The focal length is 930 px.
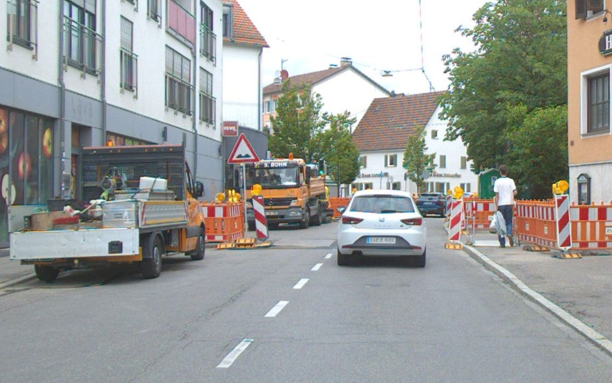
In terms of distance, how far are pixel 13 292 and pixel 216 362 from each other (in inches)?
302

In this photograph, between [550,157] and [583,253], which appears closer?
[583,253]

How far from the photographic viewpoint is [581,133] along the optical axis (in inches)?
909

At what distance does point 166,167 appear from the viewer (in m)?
18.8

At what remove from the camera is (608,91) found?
22.2 meters

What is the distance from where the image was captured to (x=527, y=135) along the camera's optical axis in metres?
29.9

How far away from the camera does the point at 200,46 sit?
40681 mm

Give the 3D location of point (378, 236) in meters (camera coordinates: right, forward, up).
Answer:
(1.32, 17.02, -0.79)

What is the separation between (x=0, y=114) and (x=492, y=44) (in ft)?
64.9

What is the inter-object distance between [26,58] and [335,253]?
8.71 meters

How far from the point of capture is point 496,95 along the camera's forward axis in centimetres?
3242

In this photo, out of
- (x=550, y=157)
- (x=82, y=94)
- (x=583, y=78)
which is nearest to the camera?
(x=583, y=78)

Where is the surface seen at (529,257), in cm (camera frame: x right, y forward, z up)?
(450, 1841, -129)

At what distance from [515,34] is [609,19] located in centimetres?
1291

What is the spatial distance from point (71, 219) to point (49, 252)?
58cm

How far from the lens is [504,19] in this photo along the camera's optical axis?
3493 cm

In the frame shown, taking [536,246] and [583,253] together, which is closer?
[583,253]

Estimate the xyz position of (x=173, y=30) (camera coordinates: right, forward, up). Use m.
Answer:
(-5.00, 36.11, 5.83)

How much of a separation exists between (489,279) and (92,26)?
54.5ft

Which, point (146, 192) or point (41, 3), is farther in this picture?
point (41, 3)

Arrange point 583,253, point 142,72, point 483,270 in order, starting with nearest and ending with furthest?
point 483,270 → point 583,253 → point 142,72

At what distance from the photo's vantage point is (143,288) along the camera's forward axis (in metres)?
14.7

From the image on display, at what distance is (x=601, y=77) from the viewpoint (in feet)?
73.4
